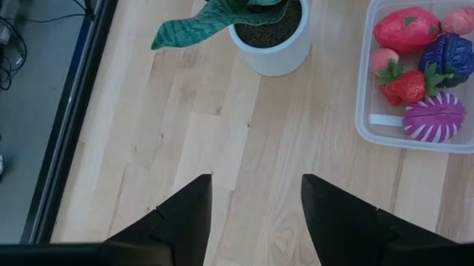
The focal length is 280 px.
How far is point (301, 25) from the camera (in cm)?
30.5
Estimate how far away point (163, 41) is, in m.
0.193
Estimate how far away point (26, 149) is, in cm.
175.0
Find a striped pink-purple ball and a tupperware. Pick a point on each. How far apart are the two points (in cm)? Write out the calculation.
Striped pink-purple ball: at (433, 120), depth ≈ 27.7 cm
Tupperware: at (422, 67), depth ≈ 29.4 cm
Offset across the image ≈ 5.9 cm
Depth offset = 29.4 - 27.7 = 1.7 cm
Distance = sqrt(offset across the image^2 + depth offset^2) = sqrt(5.9^2 + 1.7^2) = 6.1 cm
